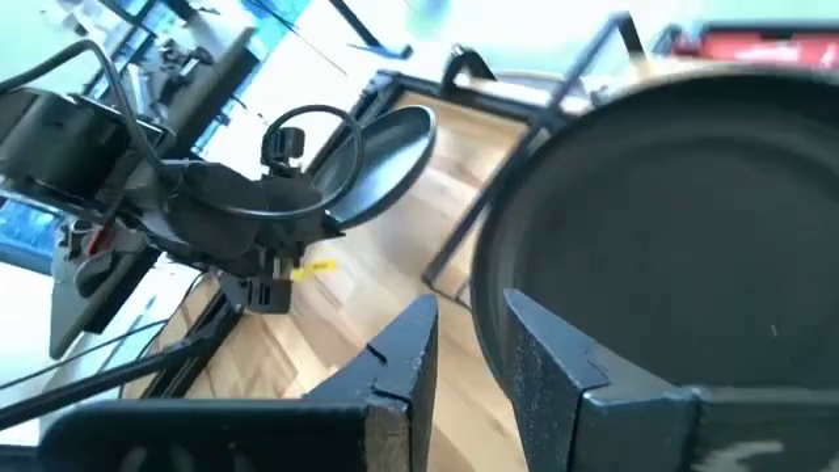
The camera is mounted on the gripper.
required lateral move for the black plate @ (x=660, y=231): Right.
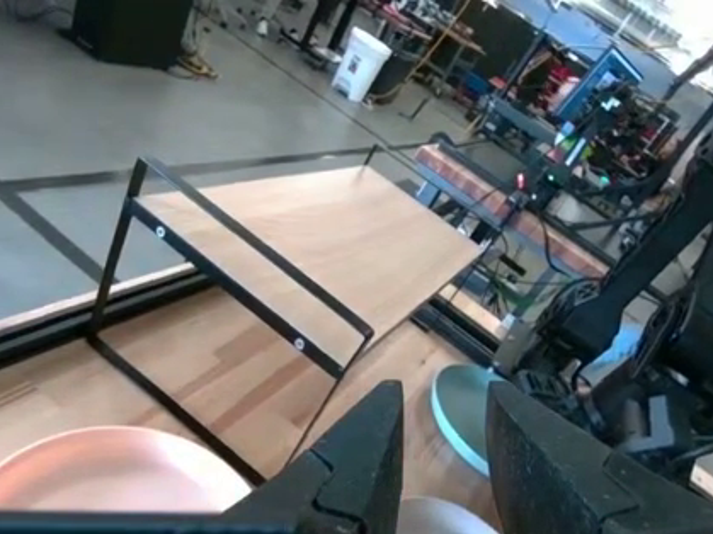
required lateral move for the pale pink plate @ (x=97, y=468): Left.
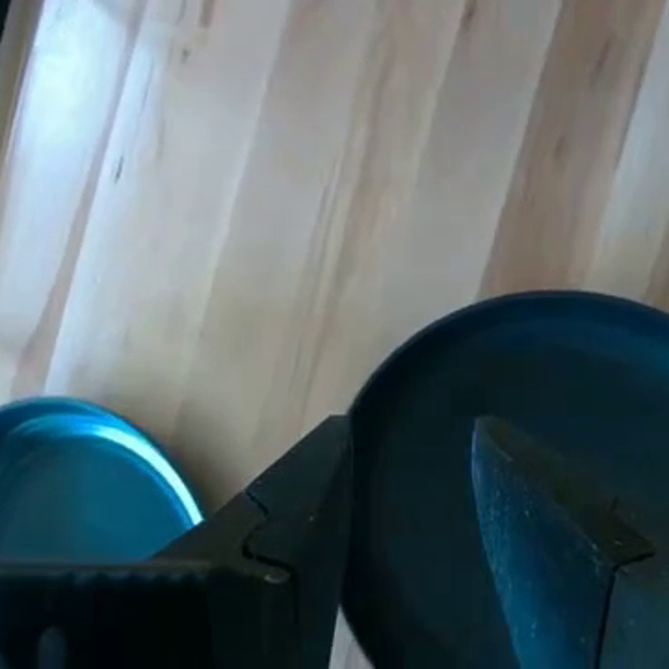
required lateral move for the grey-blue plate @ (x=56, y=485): Left.
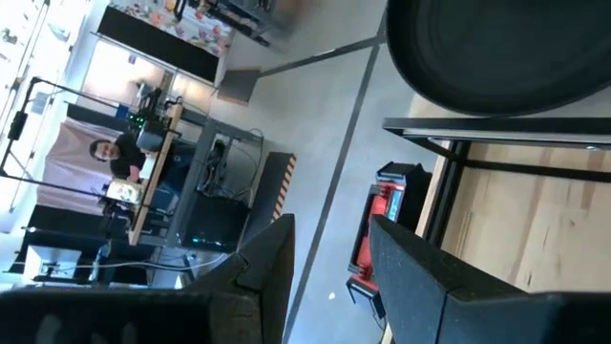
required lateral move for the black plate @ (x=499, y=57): Right.
